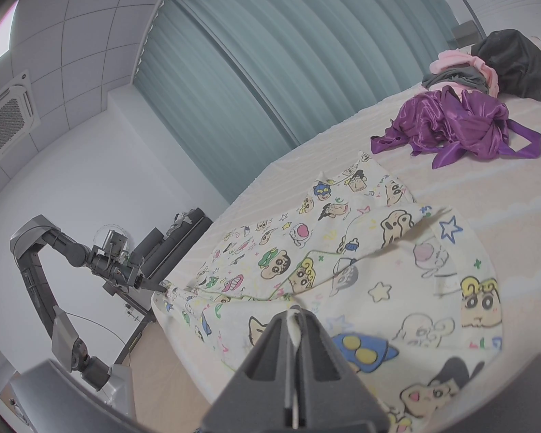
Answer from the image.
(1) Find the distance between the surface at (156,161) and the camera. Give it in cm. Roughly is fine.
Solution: 227
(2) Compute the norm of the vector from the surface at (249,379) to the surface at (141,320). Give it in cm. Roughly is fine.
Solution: 289
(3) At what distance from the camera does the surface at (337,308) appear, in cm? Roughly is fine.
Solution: 15
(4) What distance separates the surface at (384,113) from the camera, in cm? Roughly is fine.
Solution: 60
